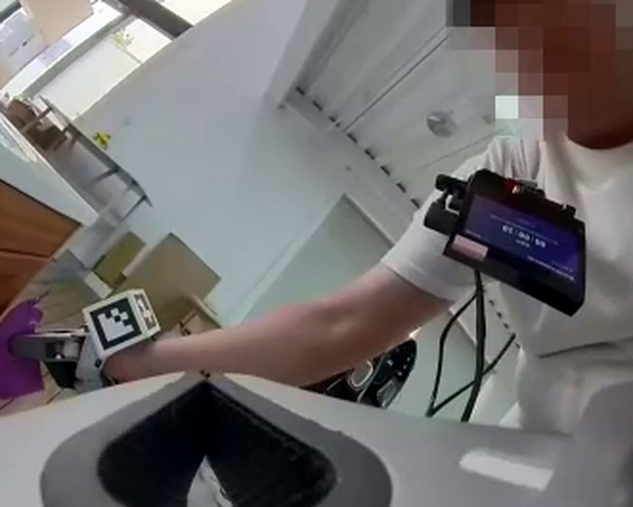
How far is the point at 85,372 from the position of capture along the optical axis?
0.249 metres

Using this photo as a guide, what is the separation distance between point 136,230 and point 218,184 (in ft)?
2.970

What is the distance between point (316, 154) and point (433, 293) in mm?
2935

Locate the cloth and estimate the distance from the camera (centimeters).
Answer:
(2, 358), 21.1 centimeters

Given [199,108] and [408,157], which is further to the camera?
[408,157]

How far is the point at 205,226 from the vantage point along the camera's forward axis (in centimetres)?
251.8

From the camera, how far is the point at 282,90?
270.0 centimetres

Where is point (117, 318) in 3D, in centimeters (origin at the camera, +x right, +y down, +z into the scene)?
(-22.5, 8.3, 27.9)

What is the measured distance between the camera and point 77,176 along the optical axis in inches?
71.68

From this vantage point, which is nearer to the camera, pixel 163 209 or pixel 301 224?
pixel 163 209

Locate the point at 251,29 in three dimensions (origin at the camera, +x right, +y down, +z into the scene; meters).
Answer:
(-0.572, -2.693, 2.898)

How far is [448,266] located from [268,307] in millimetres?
2499

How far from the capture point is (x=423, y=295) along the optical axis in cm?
39.5

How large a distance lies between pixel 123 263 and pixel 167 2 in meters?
3.704

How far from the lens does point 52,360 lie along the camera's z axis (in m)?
0.240

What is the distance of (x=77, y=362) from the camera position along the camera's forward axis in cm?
25.8

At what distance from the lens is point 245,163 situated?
8.983 feet

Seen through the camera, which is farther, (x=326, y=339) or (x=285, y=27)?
(x=285, y=27)
